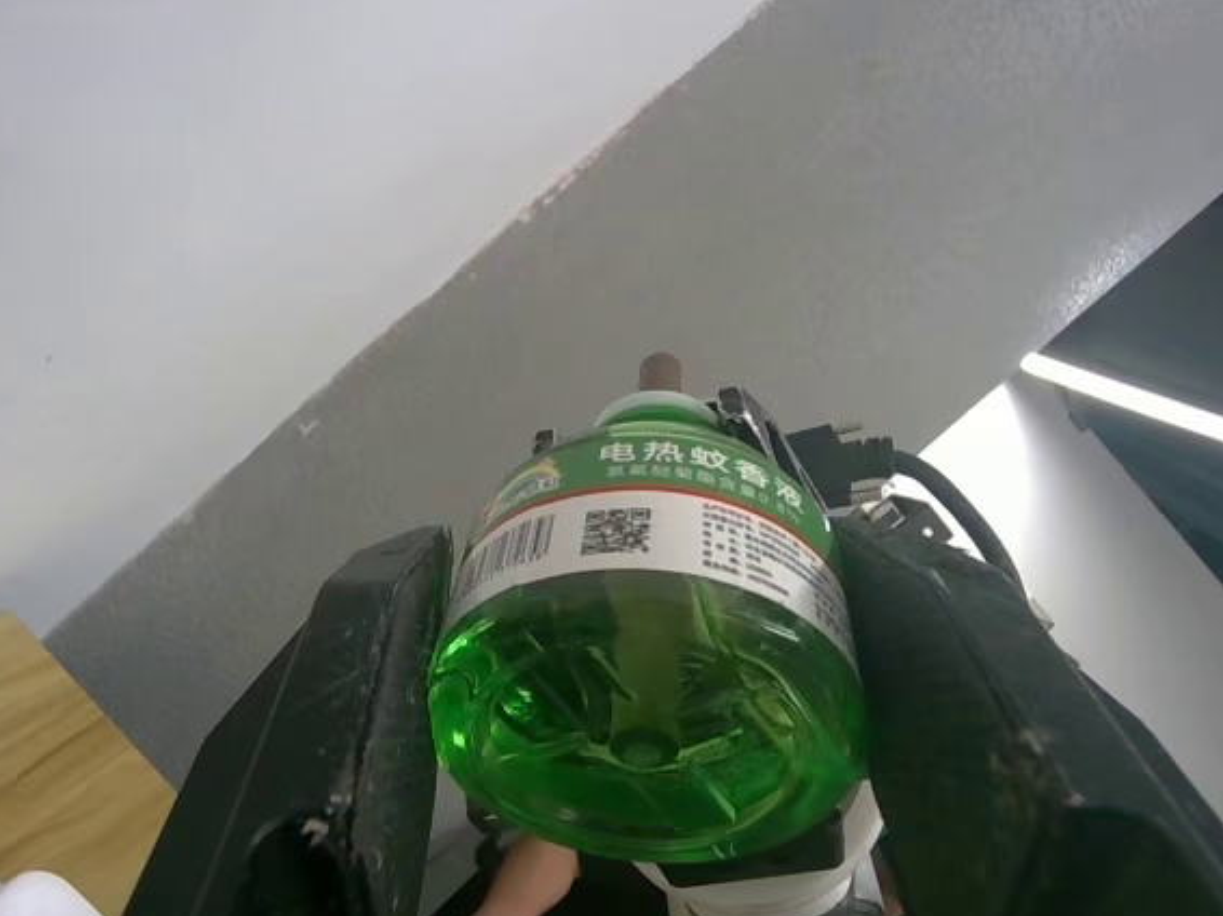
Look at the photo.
- the green liquid bottle width across: 0.04 m
- measured depth of the green liquid bottle: 0.08 m
